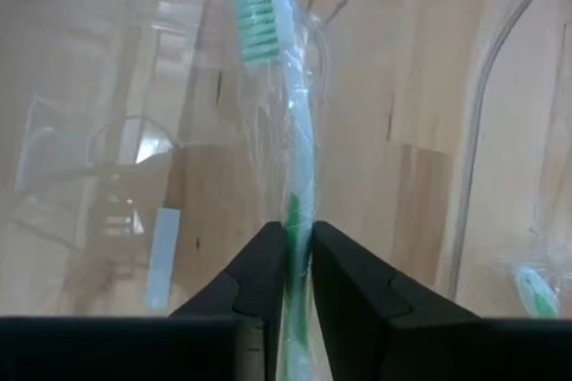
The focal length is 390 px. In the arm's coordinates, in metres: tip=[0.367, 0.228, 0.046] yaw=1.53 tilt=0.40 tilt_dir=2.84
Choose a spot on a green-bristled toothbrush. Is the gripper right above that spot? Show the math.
Green-bristled toothbrush: at (265, 10)
Going straight down, the gripper lands at: (274, 218)
Offset right in the image ≈ -0.008 m
Offset up in the image ≈ 0.075 m
Image right, in the arm's axes = (cos(yaw), sin(yaw)) = (cos(1.53), sin(1.53)) = (0.041, 0.999)
Image up, in the arm's axes = (-sin(yaw), cos(yaw)) = (-0.999, 0.041)
Move = offset right × image right + offset up × image up = -0.008 × (0.041, 0.999) + 0.075 × (-0.999, 0.041) = (-0.075, -0.005) m
Goal = tip + move = (0.367, 0.228) + (-0.075, -0.005) = (0.292, 0.223) m
Length of the move = √((-0.075)² + (-0.005)²) = 0.075 m
Lined up (within 0.02 m)? 0.075 ≥ 0.02, so no
